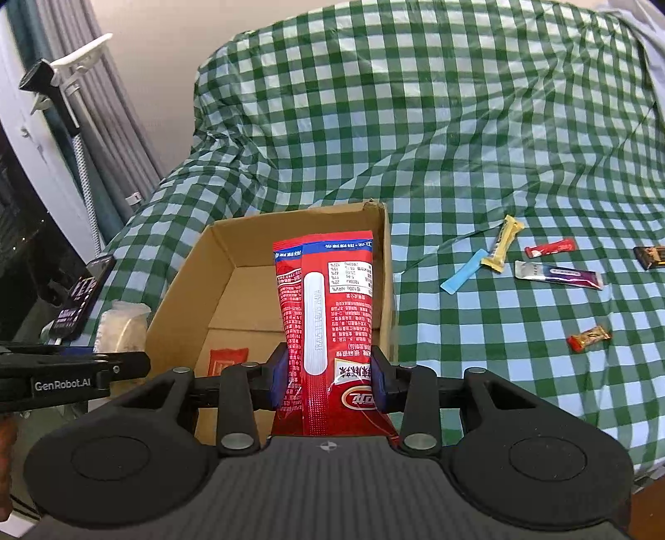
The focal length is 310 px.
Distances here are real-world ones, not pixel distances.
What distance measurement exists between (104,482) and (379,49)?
2.353ft

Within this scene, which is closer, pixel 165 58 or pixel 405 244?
pixel 405 244

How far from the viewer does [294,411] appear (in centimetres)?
12.2

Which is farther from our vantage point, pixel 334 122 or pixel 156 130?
pixel 156 130

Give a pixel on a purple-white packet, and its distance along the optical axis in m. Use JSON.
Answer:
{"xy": [559, 275], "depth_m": 0.382}

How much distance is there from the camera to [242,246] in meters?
0.501

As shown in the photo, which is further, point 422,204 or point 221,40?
point 221,40

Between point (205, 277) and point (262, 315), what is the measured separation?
10.9cm

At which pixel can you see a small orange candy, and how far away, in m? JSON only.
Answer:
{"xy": [588, 337], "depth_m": 0.297}

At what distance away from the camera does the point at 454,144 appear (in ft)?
1.692

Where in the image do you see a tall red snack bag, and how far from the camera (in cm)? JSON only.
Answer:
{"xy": [328, 308], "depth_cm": 14.4}

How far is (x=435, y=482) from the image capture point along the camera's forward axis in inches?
1.75

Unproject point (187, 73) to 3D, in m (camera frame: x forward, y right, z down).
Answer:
(0.729, -0.434, -0.629)

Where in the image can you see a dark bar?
[651, 256]

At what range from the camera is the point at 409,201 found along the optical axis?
573mm

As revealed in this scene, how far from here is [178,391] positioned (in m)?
0.076

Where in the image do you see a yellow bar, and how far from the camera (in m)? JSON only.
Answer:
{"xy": [503, 245], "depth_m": 0.435}

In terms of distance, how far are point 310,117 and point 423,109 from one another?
0.246 meters

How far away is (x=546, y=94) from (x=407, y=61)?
30.8 centimetres

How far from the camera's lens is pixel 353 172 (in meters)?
0.639

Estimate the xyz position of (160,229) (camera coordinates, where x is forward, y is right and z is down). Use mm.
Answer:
(465, -284, -83)

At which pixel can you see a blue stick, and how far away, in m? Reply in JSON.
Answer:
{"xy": [464, 276], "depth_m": 0.443}

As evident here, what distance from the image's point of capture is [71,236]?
0.848 metres
